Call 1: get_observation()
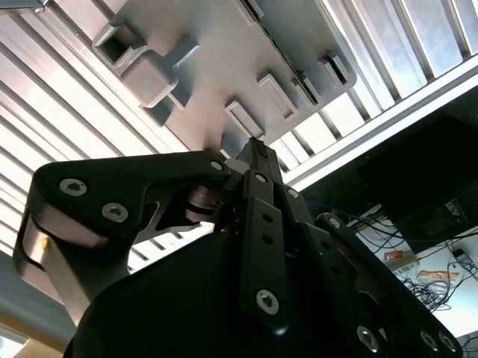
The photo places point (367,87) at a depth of 0.341 m.
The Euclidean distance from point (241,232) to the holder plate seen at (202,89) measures 0.275 m.
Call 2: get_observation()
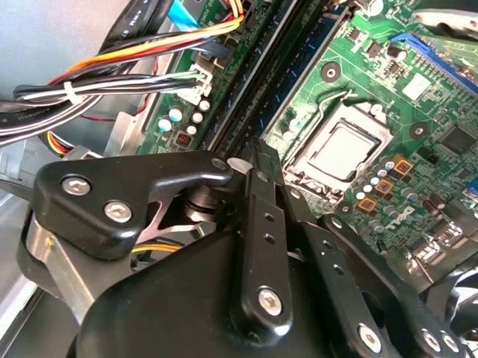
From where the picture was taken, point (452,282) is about 0.194 m away.
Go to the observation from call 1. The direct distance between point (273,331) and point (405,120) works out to 0.371 m.
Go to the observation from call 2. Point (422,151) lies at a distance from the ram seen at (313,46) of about 0.118 m.
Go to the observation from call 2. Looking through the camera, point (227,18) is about 0.131 m away.
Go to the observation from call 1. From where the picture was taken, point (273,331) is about 0.063 m away.
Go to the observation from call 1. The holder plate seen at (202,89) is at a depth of 0.338 m.
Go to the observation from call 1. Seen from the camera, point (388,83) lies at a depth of 0.339 m.
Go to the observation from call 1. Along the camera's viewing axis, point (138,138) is 0.378 m out.
